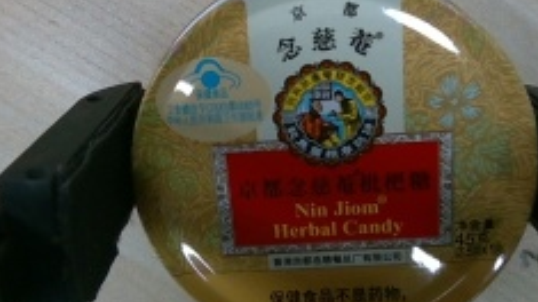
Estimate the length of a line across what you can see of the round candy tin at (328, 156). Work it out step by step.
True size ≈ 5.9 cm
Edge pixels: (158, 71), (514, 249)
Size in the image = √((514 − 158)² + (249 − 71)²) = 398 px
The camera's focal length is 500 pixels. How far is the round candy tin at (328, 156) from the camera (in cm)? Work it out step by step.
Depth = focal length × true size / size in the image = 500 × 5.9 / 398 = 7.4 cm
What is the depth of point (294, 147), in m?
0.07
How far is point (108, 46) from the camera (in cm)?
10.6
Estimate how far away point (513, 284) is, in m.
0.11
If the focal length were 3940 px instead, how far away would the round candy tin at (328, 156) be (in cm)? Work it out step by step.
Depth = focal length × true size / size in the image = 3940 × 5.9 / 398 = 58.4 cm
